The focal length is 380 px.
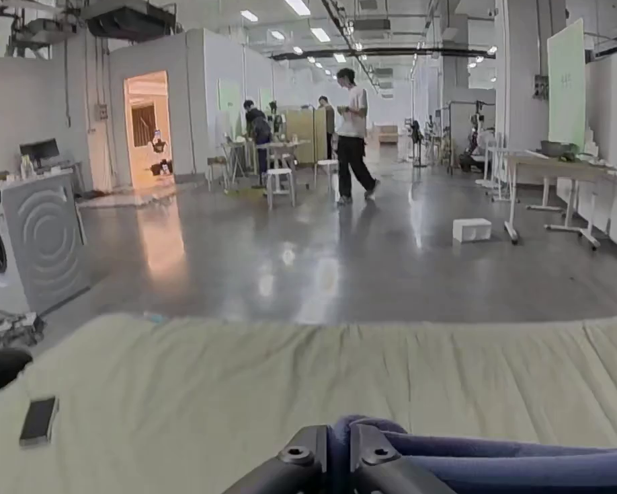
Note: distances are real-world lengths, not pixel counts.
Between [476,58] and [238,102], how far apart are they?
468.2 cm

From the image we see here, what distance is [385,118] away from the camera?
6.761m

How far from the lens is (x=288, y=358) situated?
0.810m

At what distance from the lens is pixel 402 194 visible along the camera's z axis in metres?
5.019

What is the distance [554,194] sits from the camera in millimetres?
4453

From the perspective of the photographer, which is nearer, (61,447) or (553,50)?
(61,447)

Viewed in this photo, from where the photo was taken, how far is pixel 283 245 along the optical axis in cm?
326.3

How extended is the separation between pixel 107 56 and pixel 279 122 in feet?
12.517

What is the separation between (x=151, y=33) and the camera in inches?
238.98

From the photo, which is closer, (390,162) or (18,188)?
(18,188)

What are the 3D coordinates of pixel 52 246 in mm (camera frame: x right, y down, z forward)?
(-1621, -17, 2093)

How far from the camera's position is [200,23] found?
668.1 centimetres

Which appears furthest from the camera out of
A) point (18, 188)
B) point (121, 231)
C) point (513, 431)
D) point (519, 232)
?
point (121, 231)

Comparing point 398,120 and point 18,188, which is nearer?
point 18,188

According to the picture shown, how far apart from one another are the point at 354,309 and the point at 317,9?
699.0 cm

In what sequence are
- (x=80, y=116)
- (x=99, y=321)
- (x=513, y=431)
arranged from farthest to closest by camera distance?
(x=80, y=116)
(x=99, y=321)
(x=513, y=431)

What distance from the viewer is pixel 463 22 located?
603.4 cm

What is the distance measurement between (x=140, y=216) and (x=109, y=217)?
22.03 inches

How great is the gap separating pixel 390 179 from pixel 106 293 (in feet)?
15.648

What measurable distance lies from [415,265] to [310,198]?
261.7 cm

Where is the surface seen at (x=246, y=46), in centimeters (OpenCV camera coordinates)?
(-132.8, -412.4, 717.2)

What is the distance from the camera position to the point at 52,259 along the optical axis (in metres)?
2.086

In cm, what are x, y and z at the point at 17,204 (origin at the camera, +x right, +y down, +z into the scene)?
(-169.9, -26.2, 181.9)
